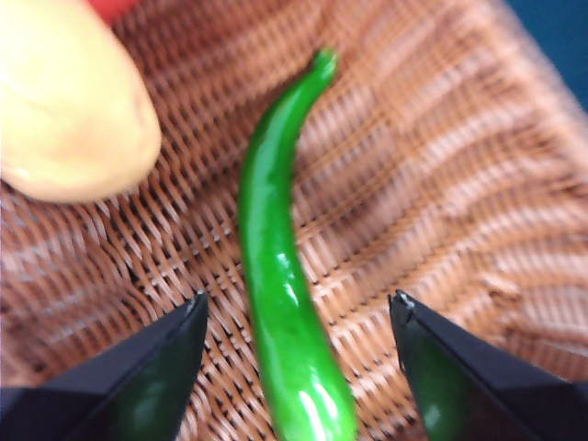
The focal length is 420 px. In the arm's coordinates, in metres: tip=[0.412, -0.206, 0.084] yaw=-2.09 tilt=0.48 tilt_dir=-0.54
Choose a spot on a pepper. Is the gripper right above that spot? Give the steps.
Pepper: pixel (309, 399)
Going straight down, the gripper lands at: (303, 310)
Gap right in the image ≈ 0.002 m
Gap up in the image ≈ -0.031 m
Image right, in the arm's axes = (cos(yaw), sin(yaw)) = (cos(-2.09), sin(-2.09)) = (-0.496, -0.868)
Image up, in the arm's axes = (-sin(yaw), cos(yaw)) = (0.868, -0.496)
Move = gap right · image right + gap up · image up = 0.002 · (-0.496, -0.868) + (-0.031) · (0.868, -0.496) = (-0.028, 0.014) m
Target = tip + move = (0.412, -0.206) + (-0.028, 0.014) = (0.384, -0.192) m
Distance to move = √((-0.028)² + 0.014²) = 0.031 m
Lined up (within 0.02 m)? 0.031 ≥ 0.02, so no
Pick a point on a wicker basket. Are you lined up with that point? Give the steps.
Wicker basket: pixel (442, 188)
Going straight down, the gripper lands at: (303, 310)
Gap right in the image ≈ 0.061 m
Gap up in the image ≈ 0.050 m
Image right, in the arm's axes = (cos(yaw), sin(yaw)) = (cos(-2.09), sin(-2.09)) = (-0.496, -0.868)
Image up, in the arm's axes = (-sin(yaw), cos(yaw)) = (0.868, -0.496)
Move = gap right · image right + gap up · image up = 0.061 · (-0.496, -0.868) + 0.050 · (0.868, -0.496) = (0.013, -0.078) m
Target = tip + move = (0.412, -0.206) + (0.013, -0.078) = (0.425, -0.284) m
Distance to move = √(0.013² + (-0.078)²) = 0.079 m
Lined up (within 0.02 m)? 0.079 ≥ 0.02, so no
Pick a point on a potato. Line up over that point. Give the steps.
Potato: pixel (80, 132)
Going straight down, the gripper lands at: (303, 310)
Gap right in the image ≈ -0.072 m
Gap up in the image ≈ 0.060 m
Image right, in the arm's axes = (cos(yaw), sin(yaw)) = (cos(-2.09), sin(-2.09)) = (-0.496, -0.868)
Image up, in the arm's axes = (-sin(yaw), cos(yaw)) = (0.868, -0.496)
Move = gap right · image right + gap up · image up = -0.072 · (-0.496, -0.868) + 0.060 · (0.868, -0.496) = (0.088, 0.033) m
Target = tip + move = (0.412, -0.206) + (0.088, 0.033) = (0.500, -0.173) m
Distance to move = √(0.088² + 0.033²) = 0.094 m
Lined up already (within 0.02 m)? 0.094 ≥ 0.02, so no
